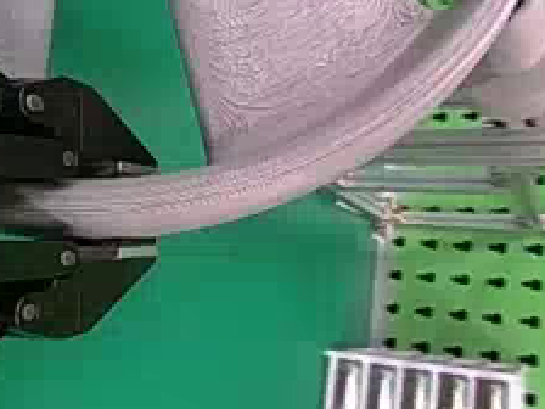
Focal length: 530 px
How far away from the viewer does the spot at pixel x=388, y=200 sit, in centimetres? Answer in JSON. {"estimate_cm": 76.9}
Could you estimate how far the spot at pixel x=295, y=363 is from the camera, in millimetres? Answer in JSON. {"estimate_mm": 572}
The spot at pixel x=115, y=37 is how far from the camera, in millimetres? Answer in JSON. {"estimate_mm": 373}
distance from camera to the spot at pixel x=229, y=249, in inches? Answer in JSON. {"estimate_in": 18.6}
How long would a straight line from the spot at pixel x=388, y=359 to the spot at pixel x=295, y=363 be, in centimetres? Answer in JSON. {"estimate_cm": 10.8}
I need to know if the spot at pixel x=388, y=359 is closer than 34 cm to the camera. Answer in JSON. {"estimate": false}
